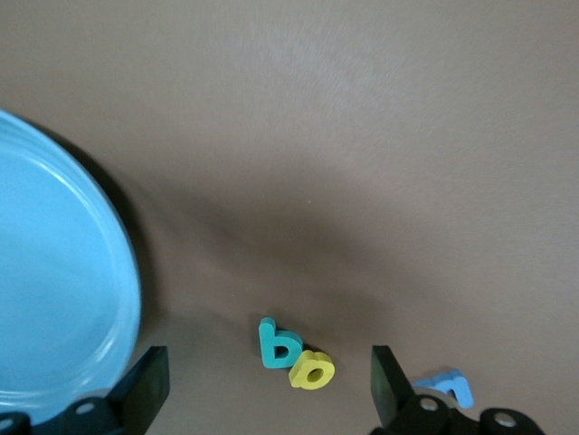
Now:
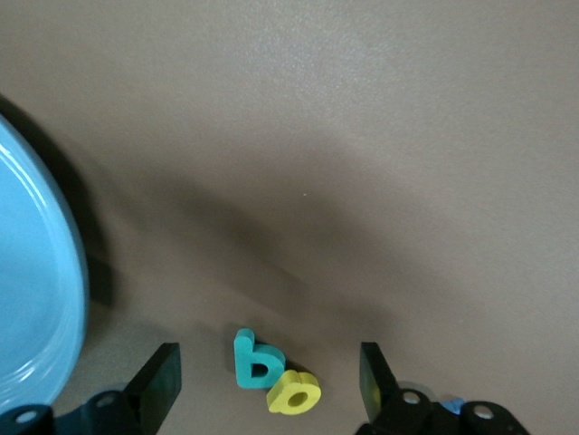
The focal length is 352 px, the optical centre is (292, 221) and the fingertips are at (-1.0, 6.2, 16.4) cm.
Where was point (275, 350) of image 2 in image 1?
[293, 334]
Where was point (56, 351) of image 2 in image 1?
[116, 340]
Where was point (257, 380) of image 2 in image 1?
[280, 360]
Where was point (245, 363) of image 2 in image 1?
[269, 346]
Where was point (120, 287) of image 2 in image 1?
[164, 286]
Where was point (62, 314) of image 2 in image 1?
[120, 309]
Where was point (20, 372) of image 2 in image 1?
[93, 357]
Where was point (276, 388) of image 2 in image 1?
[296, 366]
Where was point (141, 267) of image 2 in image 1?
[180, 270]
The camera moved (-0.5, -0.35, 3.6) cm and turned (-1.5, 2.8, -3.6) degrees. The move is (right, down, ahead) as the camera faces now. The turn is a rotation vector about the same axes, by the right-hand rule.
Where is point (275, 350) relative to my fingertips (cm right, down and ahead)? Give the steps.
Match in image 1: (293, 334)
Lens distortion: small
Without the rotation = (293, 334) rotated by (1.5, -2.8, 3.6) degrees = (269, 323)
Parallax in y = 323 - 350 = -27 px
Pixels from centre = 323 - 221 = 102 px
Depth = (focal length * move down - pixels from centre * move ahead) / parallax = (352 * (-0.35) - 102 * 3.6) / (-27) = (-123.2 - 367.2) / (-27) = -490.4 / (-27) = 18.2 cm
Right of the camera = (x - centre x) * depth / focal length = (275 - 292) * 18.2 / 352 = -0.9 cm
Down from the camera = (y - centre y) * depth / focal length = (350 - 221) * 18.2 / 352 = 6.7 cm
Offset = (right, down, depth) - fingertips = (-0.9, 6.7, 18.2) - (-1.0, 6.2, 16.4) = (0.1, 0.5, 1.8) cm
Between the fingers? no
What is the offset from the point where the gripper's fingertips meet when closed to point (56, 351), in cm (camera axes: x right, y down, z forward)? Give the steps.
Match in image 1: (116, 340)
Lens distortion: small
Without the rotation = (116, 340) rotated by (1.5, -2.8, 3.6) degrees = (88, 321)
Parallax in x = 88 - 56 = 32 px
Pixels from centre = 88 - 292 = -204 px
Depth = (focal length * move right - pixels from centre * move ahead) / parallax = (352 * (-0.5) - (-204) * 3.6) / 32 = (-176 - (-734.4)) / 32 = 558.4 / 32 = 17.4 cm
Right of the camera: about -11.8 cm
Down from the camera: about 6.5 cm
Offset = (right, down, depth) - fingertips = (-11.8, 6.5, 17.4) - (-1.0, 6.2, 16.4) = (-10.8, 0.3, 1.0) cm
Between the fingers? no
